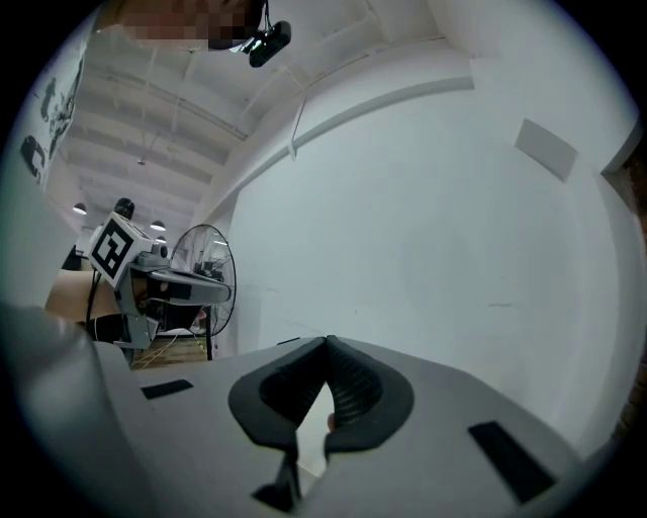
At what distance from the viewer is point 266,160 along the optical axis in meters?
1.218

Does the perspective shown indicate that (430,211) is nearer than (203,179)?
Yes

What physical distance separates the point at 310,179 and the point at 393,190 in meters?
0.525

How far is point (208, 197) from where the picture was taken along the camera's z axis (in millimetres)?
2899

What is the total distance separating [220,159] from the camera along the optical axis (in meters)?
2.562

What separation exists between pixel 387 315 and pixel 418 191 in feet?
1.570

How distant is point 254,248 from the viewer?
3.677 ft

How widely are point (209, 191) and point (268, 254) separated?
347.5 cm

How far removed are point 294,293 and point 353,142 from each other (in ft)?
2.988

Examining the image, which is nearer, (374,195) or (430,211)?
(430,211)

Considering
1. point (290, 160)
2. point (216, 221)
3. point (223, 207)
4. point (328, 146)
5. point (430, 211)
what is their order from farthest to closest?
point (216, 221) > point (223, 207) > point (290, 160) > point (328, 146) > point (430, 211)

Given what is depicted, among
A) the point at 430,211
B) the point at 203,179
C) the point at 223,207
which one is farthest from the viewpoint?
the point at 203,179

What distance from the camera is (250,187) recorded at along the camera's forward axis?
1450mm

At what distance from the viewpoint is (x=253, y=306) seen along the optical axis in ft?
3.298

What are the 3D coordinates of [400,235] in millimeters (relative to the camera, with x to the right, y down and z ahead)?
(278, -84, 526)

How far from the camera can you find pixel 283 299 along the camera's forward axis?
2.707 feet

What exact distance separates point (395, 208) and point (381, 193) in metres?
0.099

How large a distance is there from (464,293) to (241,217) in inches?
68.69

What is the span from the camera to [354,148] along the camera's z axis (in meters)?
0.730

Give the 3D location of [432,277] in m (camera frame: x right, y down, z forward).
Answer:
(0.350, 0.065, 0.439)

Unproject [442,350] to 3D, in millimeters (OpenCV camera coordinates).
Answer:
(373, 296, 372)

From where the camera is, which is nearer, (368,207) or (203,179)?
(368,207)

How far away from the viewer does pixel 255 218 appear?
1.209 meters
